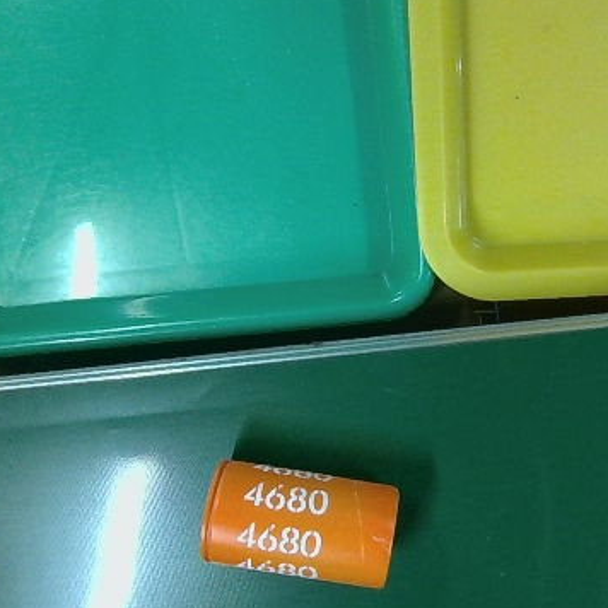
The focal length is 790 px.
Planning a pinch grasp on the orange cylinder located at (275, 520): how wide is it? 1.8in.
From where this photo was taken, how far away is the orange cylinder located at (275, 520)? 13.3in.
Figure out the length of the orange cylinder located at (275, 520). 3.2in.
